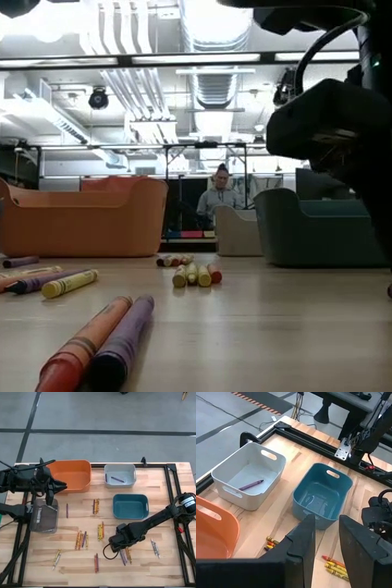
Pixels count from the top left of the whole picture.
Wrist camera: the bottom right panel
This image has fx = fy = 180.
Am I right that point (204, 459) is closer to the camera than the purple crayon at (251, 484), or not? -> No.
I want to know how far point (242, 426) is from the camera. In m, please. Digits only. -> 2.25
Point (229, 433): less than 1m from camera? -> No.
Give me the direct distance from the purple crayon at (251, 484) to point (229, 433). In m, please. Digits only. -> 1.78
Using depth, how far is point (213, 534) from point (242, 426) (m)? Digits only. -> 2.08
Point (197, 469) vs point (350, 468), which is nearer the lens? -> point (350, 468)
